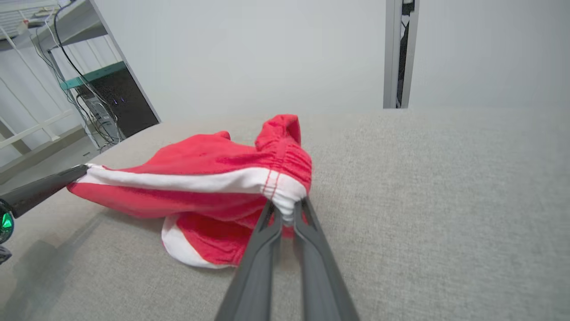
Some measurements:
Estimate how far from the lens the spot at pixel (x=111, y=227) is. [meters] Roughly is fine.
I'd say 0.25 m.
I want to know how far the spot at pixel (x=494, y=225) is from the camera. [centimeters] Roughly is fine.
About 15 cm from the camera.
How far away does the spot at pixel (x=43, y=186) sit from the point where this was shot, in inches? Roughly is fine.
Around 8 in.
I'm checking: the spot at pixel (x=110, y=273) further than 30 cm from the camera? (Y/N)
N
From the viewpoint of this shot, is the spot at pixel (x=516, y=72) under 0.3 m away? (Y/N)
N
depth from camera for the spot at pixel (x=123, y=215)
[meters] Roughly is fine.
Its depth is about 0.26 m.
